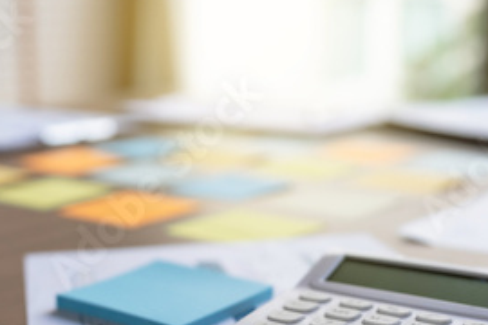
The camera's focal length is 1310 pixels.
Going straight from the white paper on desk @ x=257, y=114 to the yellow sticky note @ x=243, y=226 covers 0.45 m.
Going straight from the orange sticky note @ x=131, y=208 to pixel x=91, y=132 covers 0.28 m.
Going straight from pixel x=67, y=306 to pixel x=299, y=313 covers 0.11 m.
The depth of the white paper on desk @ x=257, y=114 is 1.20 m.
Of pixel x=91, y=132 and the yellow sticky note @ x=243, y=226, the more distant from the viewpoint is pixel x=91, y=132.
Of the orange sticky note @ x=131, y=208 and pixel x=67, y=306, the shallower in depth is pixel x=67, y=306.
The distance from the camera to pixel x=405, y=298 is 0.57 m.
